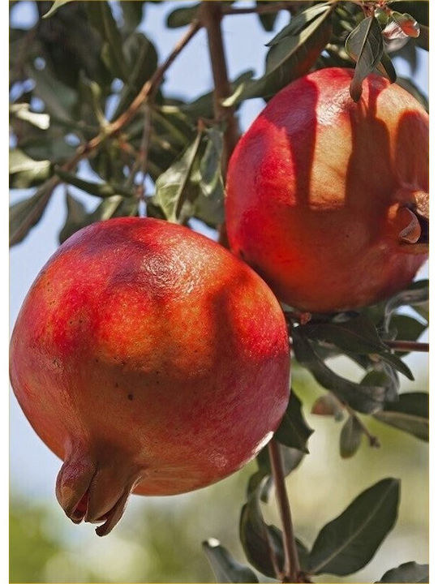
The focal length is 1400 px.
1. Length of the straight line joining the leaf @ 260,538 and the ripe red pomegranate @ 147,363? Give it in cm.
18.7 centimeters
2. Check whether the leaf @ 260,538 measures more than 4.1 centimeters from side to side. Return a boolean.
False
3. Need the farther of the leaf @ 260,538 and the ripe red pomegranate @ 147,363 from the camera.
The leaf
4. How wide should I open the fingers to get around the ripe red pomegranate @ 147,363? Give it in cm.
9.7 centimeters
